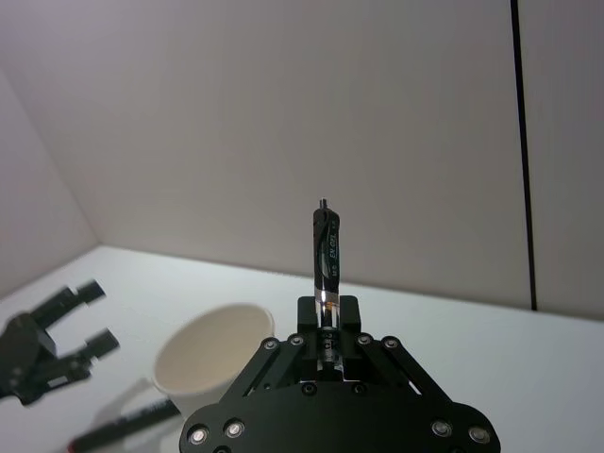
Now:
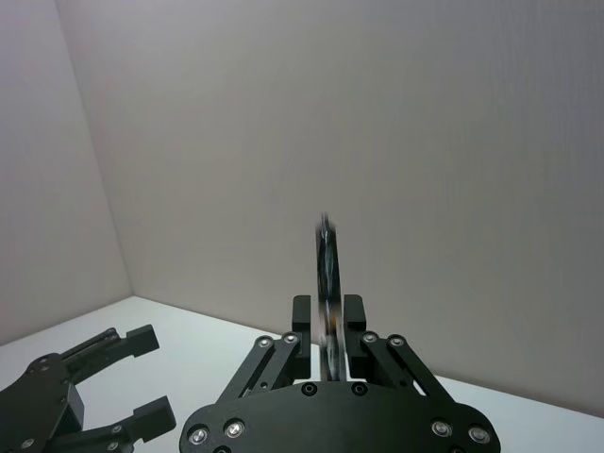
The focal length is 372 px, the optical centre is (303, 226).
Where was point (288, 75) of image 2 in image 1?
[182, 40]
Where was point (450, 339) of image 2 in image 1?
[345, 255]
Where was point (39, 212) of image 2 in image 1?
out of view
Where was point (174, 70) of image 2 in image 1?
[79, 32]
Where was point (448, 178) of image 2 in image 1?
[322, 130]
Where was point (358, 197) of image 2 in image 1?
[260, 148]
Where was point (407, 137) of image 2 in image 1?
[286, 96]
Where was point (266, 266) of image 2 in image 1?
[203, 210]
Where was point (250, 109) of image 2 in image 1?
[158, 71]
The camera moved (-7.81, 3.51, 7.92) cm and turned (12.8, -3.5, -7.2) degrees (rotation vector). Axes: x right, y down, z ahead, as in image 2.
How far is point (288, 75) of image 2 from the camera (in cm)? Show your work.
Match in image 1: (182, 40)
Lens distortion: small
Corrected for the turn = (182, 40) rotated by (-12.8, 3.5, 7.2) degrees = (232, 126)
Disparity in x = 232 − 288 = -56 px
Pixels from centre = 232 − 303 = -71 px
Depth = (focal length × move right − pixels from centre × move ahead) ÷ disparity = (372 × (-7.81) − (-71) × 7.92) ÷ (-56) = (-2905.32 − (-562.32)) ÷ (-56) = -2343 ÷ (-56) = 41.8 cm
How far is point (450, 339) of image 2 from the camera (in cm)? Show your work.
Match in image 1: (345, 255)
Lens distortion: small
Corrected for the turn = (345, 255) rotated by (-12.8, 3.5, 7.2) degrees = (361, 349)
Disparity in x = 361 − 450 = -89 px
Pixels from centre = 361 − 303 = 58 px
Depth = (focal length × move right − pixels from centre × move ahead) ÷ disparity = (372 × (-7.81) − 58 × 7.92) ÷ (-89) = (-2905.32 − 459.36) ÷ (-89) = -3364.68 ÷ (-89) = 37.8 cm
